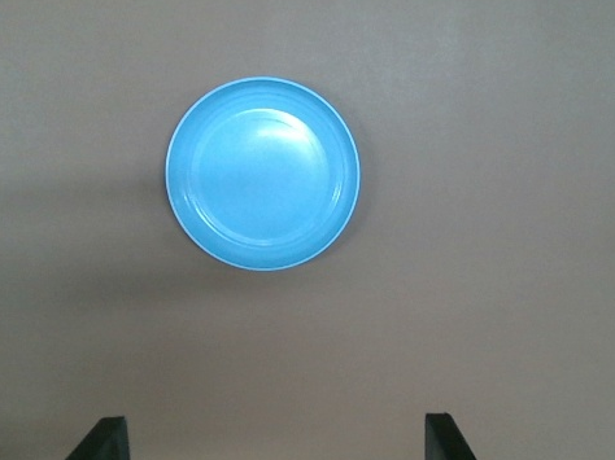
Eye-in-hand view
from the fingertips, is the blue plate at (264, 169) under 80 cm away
yes

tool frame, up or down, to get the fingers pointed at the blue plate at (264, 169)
up

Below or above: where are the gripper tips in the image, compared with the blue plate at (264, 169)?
below

